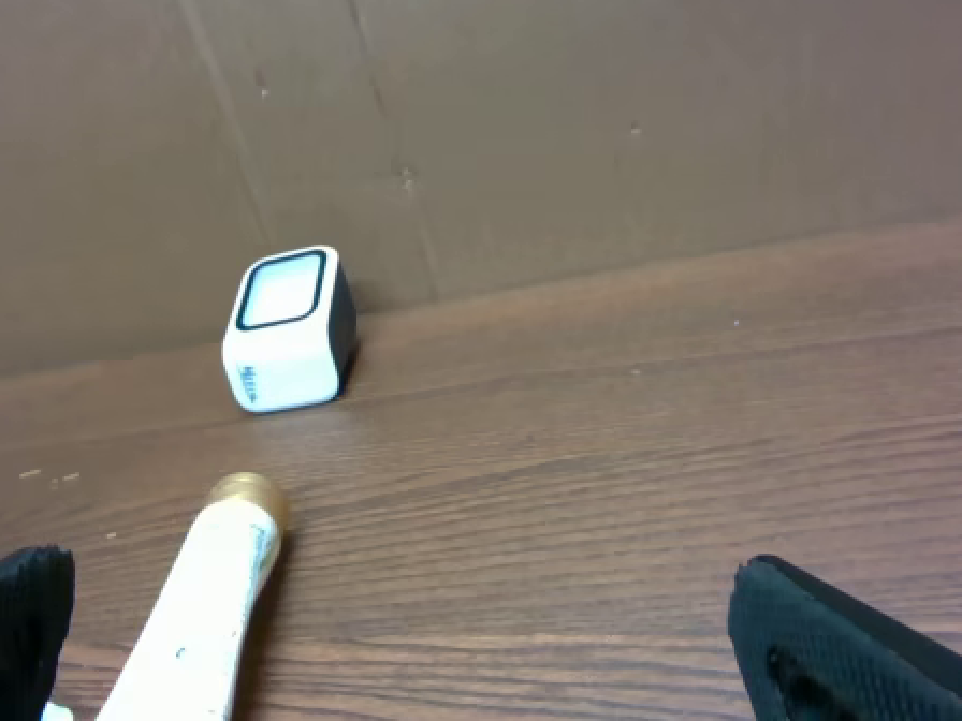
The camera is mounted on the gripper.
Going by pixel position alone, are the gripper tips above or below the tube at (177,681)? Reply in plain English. In the image, the gripper tips are above the tube at (177,681).
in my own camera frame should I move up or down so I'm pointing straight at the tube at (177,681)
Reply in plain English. Down.
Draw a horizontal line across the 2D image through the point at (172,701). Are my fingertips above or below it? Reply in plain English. In the 2D image, the fingertips are above the point at (172,701).
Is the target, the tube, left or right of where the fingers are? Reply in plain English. Left, I think.
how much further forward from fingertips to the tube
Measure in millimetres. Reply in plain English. It's 130 millimeters.
